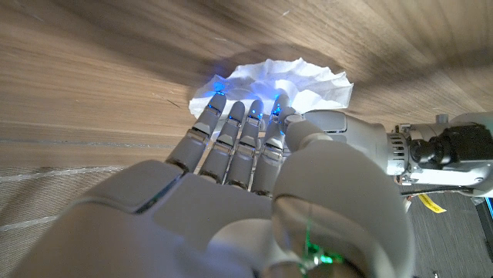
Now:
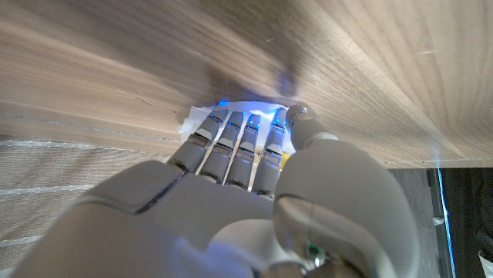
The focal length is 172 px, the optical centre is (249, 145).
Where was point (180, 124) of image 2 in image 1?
hidden
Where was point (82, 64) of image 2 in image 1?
[126, 71]
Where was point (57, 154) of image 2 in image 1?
[91, 179]
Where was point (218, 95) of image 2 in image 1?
hidden
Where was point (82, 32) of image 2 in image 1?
[132, 38]
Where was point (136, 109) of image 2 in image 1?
[165, 113]
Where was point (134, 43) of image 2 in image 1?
[172, 40]
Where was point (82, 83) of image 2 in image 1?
[123, 92]
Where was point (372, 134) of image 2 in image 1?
[389, 103]
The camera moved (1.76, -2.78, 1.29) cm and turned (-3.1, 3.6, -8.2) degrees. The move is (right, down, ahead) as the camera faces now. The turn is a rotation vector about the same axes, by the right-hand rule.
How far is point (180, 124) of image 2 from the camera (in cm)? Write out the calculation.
Match in image 1: hidden, so can't triangulate
Depth by eye ≈ 26.4 cm
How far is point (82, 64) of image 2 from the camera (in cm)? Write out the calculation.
Match in image 1: (126, 71)
Lens distortion: small, but non-square pixels can throw off triangulation
Depth by eye ≈ 12.9 cm
